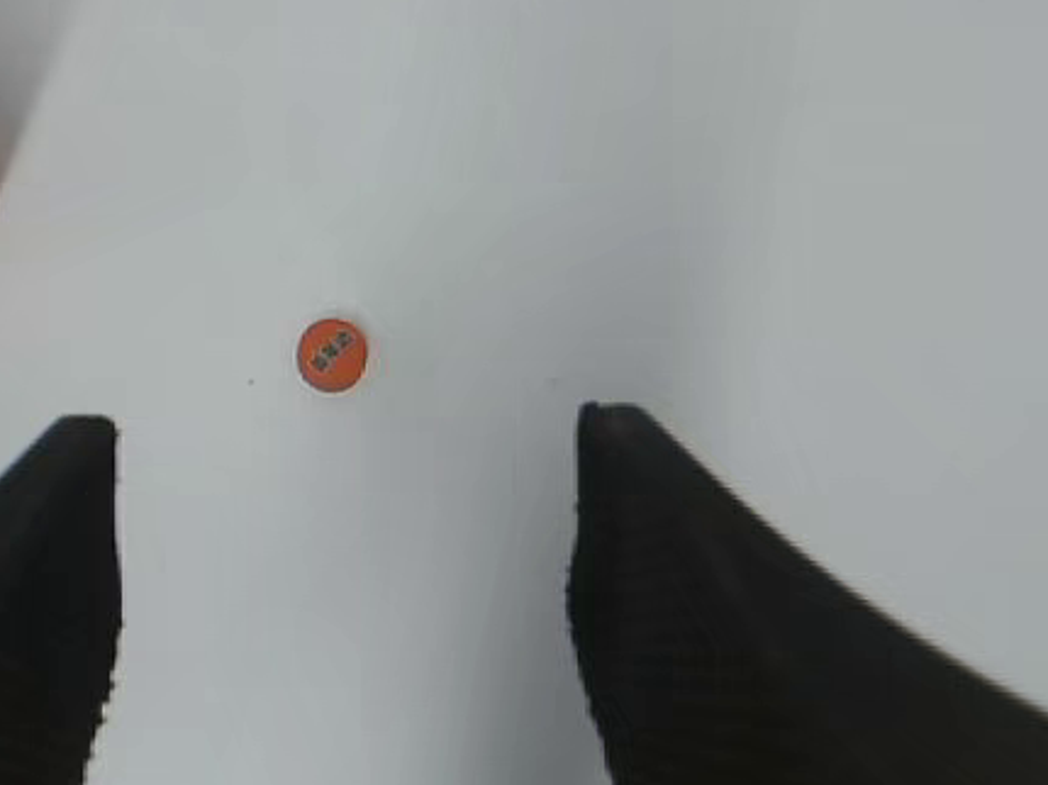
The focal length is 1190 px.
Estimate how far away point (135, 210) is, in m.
0.520
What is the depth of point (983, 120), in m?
0.553
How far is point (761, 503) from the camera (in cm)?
49.4
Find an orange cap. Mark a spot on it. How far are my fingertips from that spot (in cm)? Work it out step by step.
Where the fingertips would meet: pixel (355, 506), depth ≈ 12.1 cm
Orange cap: pixel (330, 354), depth ≈ 49.4 cm
Ahead = object depth − fingertip depth = 49.4 − 12.1 = 37.3 cm
Right of the fingertips ≈ -1.4 cm
Down from the fingertips ≈ 1.6 cm
Straight-line distance = √(ahead² + right² + down²) = √(37.3² + (-1.4)² + 1.6²) = 37.4 cm
